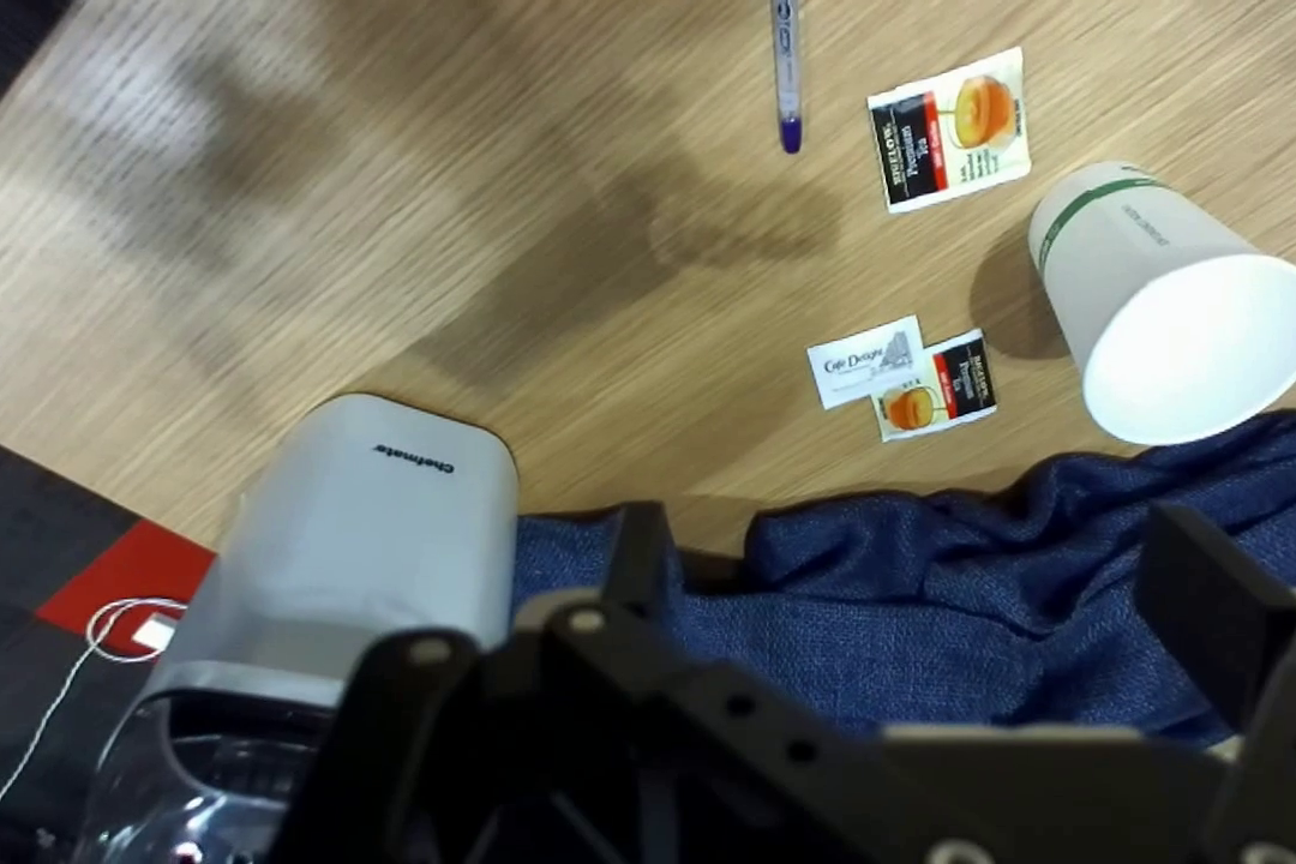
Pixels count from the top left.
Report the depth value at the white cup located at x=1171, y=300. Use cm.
31.6 centimeters
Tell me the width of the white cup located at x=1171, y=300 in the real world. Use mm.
121 millimeters
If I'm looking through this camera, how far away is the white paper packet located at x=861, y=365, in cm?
44.8 centimeters
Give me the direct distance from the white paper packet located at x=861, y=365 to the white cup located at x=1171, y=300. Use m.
0.162 meters
